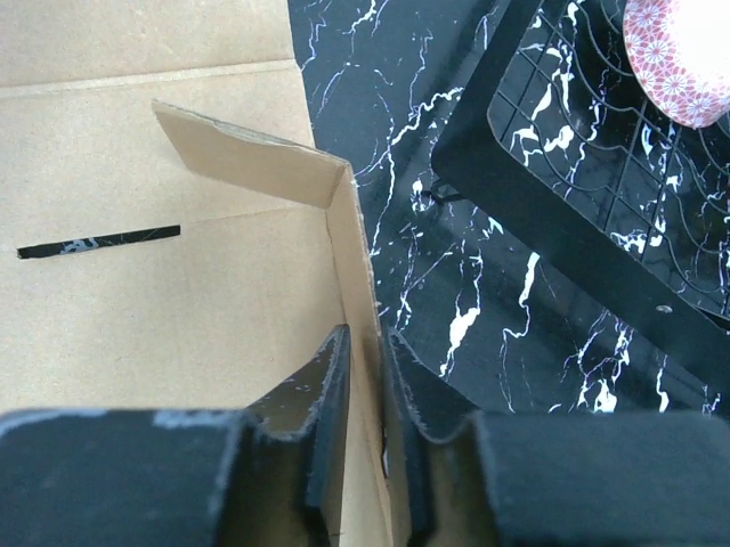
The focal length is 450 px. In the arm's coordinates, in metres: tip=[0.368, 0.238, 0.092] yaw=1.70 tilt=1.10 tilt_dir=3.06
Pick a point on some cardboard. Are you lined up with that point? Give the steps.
Cardboard: pixel (199, 318)
Going straight down, the gripper lands at: (364, 336)
Error right in the image: about -0.051 m
Error up in the image: about 0.010 m
Image right, in the arm's axes = (cos(yaw), sin(yaw)) = (cos(1.70), sin(1.70)) = (-0.129, 0.992)
Image up, in the arm's axes = (-sin(yaw), cos(yaw)) = (-0.992, -0.129)
Move = error right * image right + error up * image up = -0.051 * (-0.129, 0.992) + 0.010 * (-0.992, -0.129) = (-0.003, -0.052) m
New position = tip + move = (0.368, 0.238) + (-0.003, -0.052) = (0.365, 0.186) m
Length of the move = sqrt((-0.003)^2 + (-0.052)^2) = 0.052 m
Lined up (within 0.02 m)? 0.052 >= 0.02, so no
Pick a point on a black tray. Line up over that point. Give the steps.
Black tray: pixel (556, 143)
Going straight down, the gripper lands at: (364, 336)
Error right in the image: about 0.173 m
Error up in the image: about 0.140 m
Image right, in the arm's axes = (cos(yaw), sin(yaw)) = (cos(1.70), sin(1.70)) = (-0.129, 0.992)
Image up, in the arm's axes = (-sin(yaw), cos(yaw)) = (-0.992, -0.129)
Move = error right * image right + error up * image up = 0.173 * (-0.129, 0.992) + 0.140 * (-0.992, -0.129) = (-0.161, 0.154) m
New position = tip + move = (0.368, 0.238) + (-0.161, 0.154) = (0.207, 0.392) m
Length of the move = sqrt((-0.161)^2 + 0.154^2) = 0.223 m
Lined up before the move (within 0.02 m)? 0.223 >= 0.02, so no
